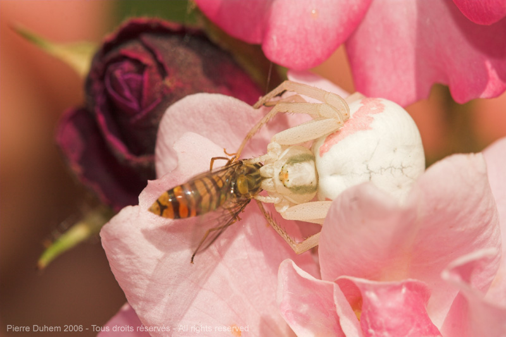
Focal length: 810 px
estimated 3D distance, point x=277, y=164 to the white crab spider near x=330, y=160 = 6 mm
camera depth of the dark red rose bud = 54 mm
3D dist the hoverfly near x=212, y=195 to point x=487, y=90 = 19 mm
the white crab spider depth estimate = 48 mm
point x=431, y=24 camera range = 53 mm
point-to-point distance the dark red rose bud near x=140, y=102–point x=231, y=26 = 8 mm
